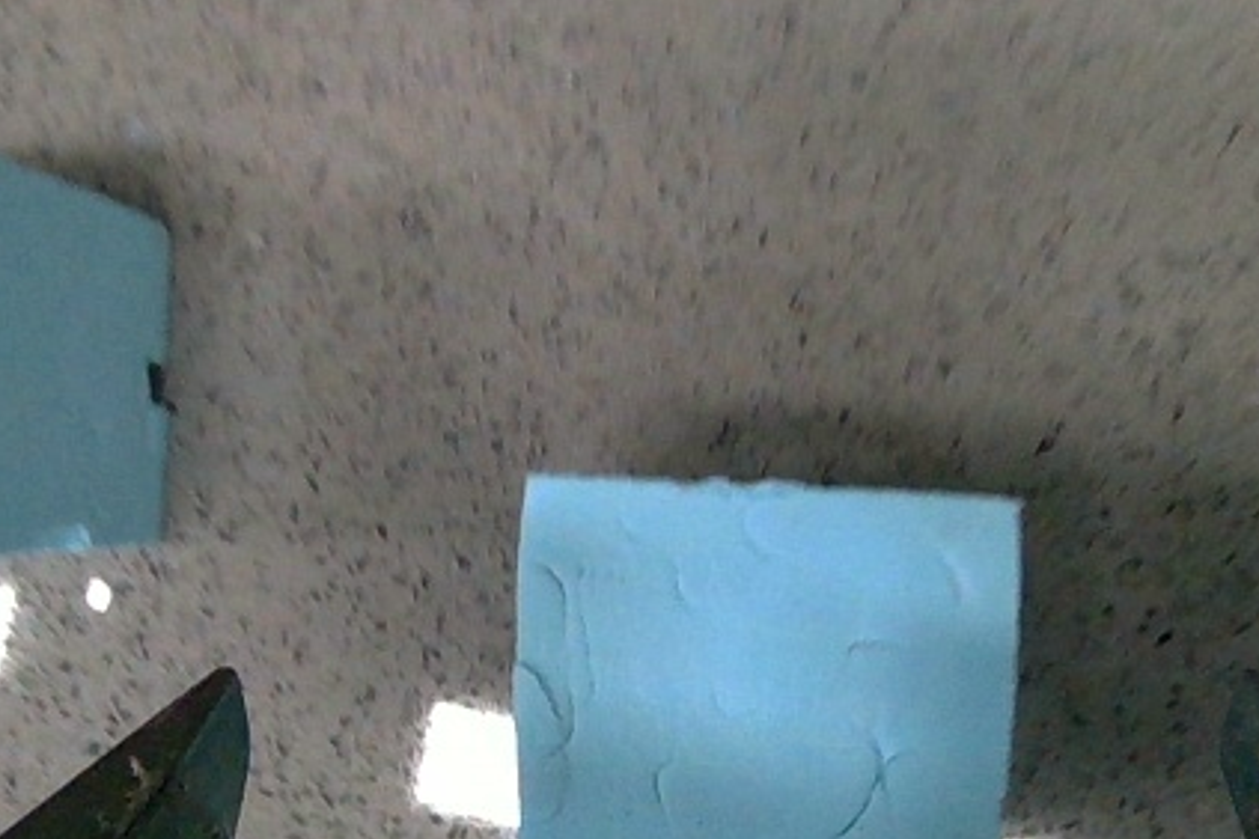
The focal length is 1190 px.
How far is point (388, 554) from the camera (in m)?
0.21
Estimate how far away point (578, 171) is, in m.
0.21
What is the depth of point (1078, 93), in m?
0.19
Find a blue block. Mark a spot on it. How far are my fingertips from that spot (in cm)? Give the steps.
Where the fingertips would meet: pixel (707, 702), depth ≈ 10.0 cm
Blue block: pixel (769, 673), depth ≈ 13.8 cm
Forward = object depth − fingertip depth = 13.8 − 10.0 = 3.8 cm
Right of the fingertips ≈ 1.0 cm
Down from the fingertips ≈ 0.5 cm
Total distance = √(forward² + right² + down²) = √(3.8² + 1.0² + 0.5²) = 4.0 cm
